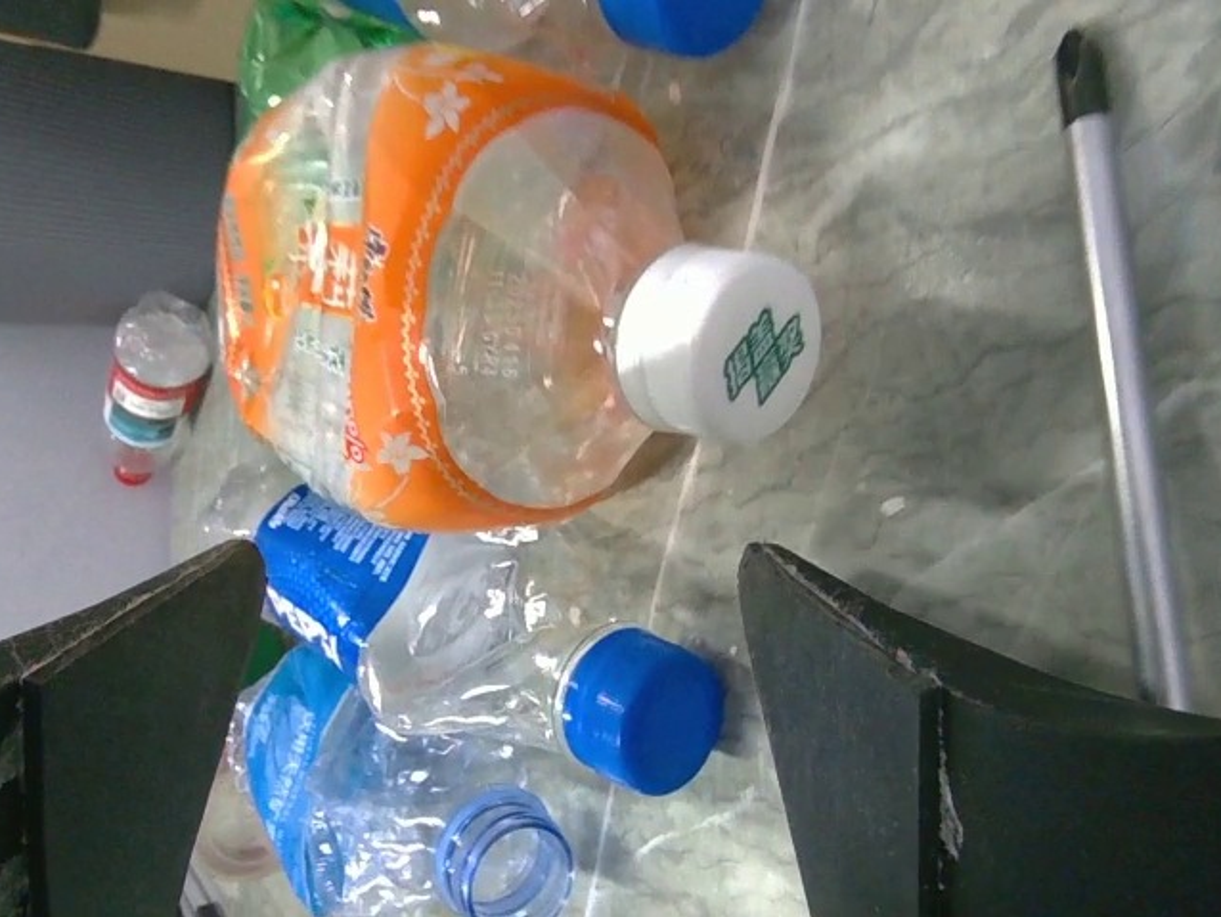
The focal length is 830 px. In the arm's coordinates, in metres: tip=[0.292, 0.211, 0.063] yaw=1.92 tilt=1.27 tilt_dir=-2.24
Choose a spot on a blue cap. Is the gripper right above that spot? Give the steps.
Blue cap: at (645, 693)
Going straight down, the gripper lands at: (718, 554)
Error right in the picture: about 0.003 m
Error up in the picture: about -0.026 m
Picture right, in the arm's axes = (cos(yaw), sin(yaw)) = (cos(1.92), sin(1.92)) = (-0.342, 0.940)
Picture up, in the arm's axes = (-sin(yaw), cos(yaw)) = (-0.940, -0.342)
Move = error right * picture right + error up * picture up = 0.003 * (-0.342, 0.940) + (-0.026) * (-0.940, -0.342) = (0.023, 0.012) m
Goal = tip + move = (0.292, 0.211) + (0.023, 0.012) = (0.315, 0.223) m
Distance to move = sqrt(0.023^2 + 0.012^2) = 0.026 m
Lined up (within 0.02 m)? 0.026 >= 0.02, so no
